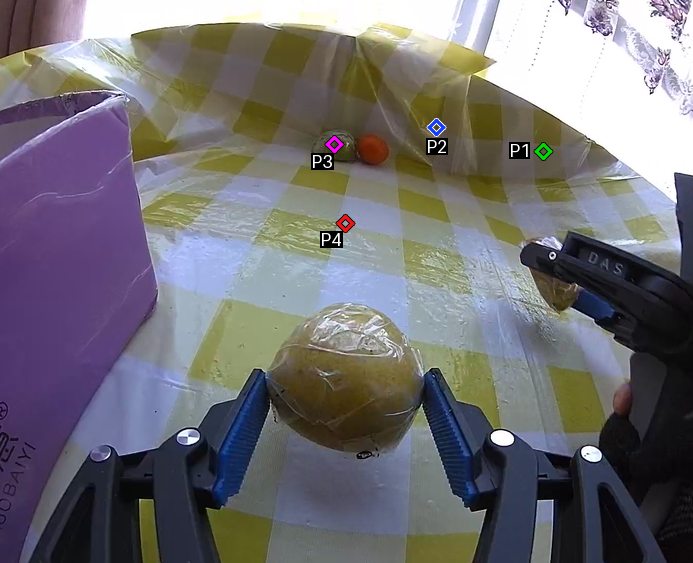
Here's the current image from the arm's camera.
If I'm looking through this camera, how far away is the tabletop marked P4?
approx. 273 mm
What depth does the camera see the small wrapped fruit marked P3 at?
approx. 370 mm
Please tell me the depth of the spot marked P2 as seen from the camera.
approx. 401 mm
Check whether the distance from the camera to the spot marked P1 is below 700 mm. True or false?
true
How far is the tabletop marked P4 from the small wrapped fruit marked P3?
approx. 155 mm
